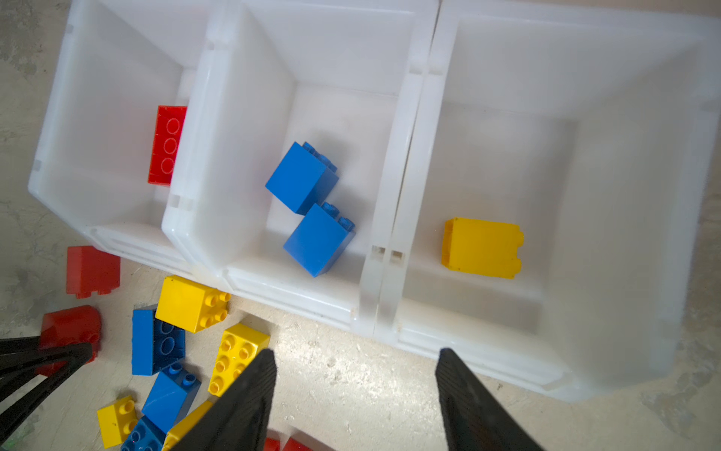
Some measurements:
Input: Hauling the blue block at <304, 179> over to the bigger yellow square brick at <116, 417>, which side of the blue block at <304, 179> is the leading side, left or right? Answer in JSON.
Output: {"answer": "left"}
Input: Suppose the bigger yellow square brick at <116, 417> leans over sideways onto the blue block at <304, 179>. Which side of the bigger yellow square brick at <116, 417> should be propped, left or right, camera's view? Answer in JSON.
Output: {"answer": "right"}
